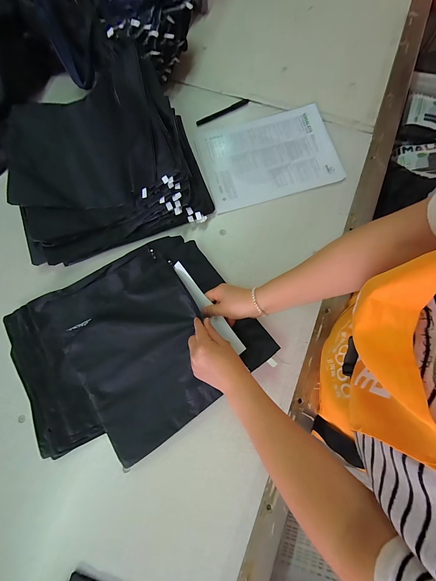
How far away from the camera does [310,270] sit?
35.1 centimetres

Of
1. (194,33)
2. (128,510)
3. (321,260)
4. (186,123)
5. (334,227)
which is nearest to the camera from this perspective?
(321,260)

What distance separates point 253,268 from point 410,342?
326 millimetres

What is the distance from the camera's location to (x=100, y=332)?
17.93 inches

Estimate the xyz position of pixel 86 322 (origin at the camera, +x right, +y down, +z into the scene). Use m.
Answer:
(-0.260, 0.064, 0.473)

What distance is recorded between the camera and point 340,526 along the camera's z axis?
0.23 metres

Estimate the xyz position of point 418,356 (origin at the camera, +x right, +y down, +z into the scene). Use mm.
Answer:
(177, 59, 220)

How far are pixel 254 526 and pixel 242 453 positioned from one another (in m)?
0.11

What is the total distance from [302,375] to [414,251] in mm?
276

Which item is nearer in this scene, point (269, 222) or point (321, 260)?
point (321, 260)

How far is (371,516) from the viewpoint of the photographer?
0.23m

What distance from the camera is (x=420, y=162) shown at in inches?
44.73

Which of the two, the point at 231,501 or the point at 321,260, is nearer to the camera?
the point at 321,260

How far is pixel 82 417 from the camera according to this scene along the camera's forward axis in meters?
0.43

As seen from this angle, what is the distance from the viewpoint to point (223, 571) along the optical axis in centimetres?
38.3

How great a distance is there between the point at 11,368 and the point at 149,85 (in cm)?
61.9

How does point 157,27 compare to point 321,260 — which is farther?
point 157,27

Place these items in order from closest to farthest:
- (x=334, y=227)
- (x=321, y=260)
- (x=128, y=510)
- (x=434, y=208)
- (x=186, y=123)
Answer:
(x=434, y=208) → (x=321, y=260) → (x=128, y=510) → (x=334, y=227) → (x=186, y=123)

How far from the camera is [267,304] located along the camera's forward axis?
0.38 m

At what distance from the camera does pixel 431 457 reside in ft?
0.55

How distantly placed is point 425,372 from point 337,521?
6.47 inches

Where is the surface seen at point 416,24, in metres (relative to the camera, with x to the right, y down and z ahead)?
(0.511, -0.684, 0.667)

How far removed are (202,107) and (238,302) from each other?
503mm
